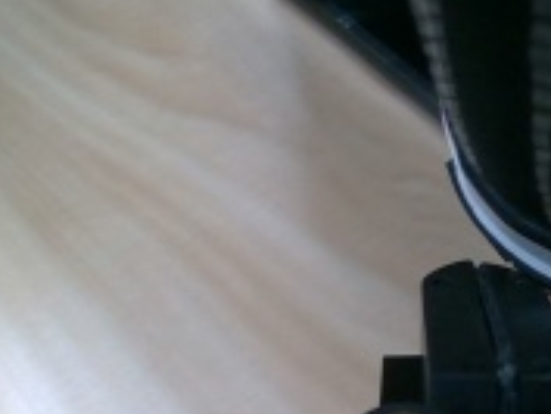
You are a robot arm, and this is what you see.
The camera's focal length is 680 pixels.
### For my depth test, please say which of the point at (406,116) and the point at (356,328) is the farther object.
the point at (406,116)

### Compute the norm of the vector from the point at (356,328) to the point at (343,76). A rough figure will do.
97 millimeters

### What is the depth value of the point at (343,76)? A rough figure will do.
255 millimeters

